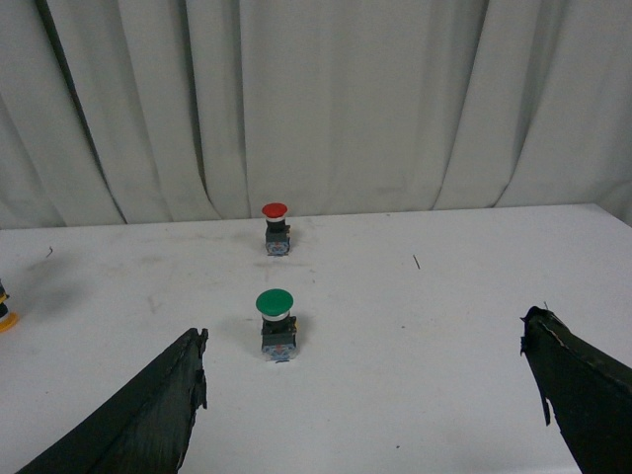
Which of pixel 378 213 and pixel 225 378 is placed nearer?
pixel 225 378

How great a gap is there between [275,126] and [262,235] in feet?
0.59

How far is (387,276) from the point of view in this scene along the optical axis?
0.56 metres

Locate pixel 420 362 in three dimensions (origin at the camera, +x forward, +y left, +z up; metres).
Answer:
(0.424, -0.111, -0.131)

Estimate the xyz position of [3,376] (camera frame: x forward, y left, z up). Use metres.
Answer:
(0.425, 0.342, -0.147)

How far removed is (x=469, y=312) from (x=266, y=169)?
0.38 metres

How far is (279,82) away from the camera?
0.57m

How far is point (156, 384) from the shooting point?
0.08 m

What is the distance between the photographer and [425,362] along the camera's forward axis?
423 mm

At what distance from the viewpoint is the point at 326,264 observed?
58.9cm

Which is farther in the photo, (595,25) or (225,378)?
(595,25)

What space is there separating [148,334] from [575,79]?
695 millimetres

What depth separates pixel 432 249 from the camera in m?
0.62

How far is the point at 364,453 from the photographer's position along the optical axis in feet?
1.11

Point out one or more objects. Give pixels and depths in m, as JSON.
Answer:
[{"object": "yellow cap", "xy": [6, 320], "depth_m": 0.488}]

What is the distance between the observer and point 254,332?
1.543 ft

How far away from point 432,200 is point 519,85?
226 mm

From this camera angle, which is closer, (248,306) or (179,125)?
(248,306)
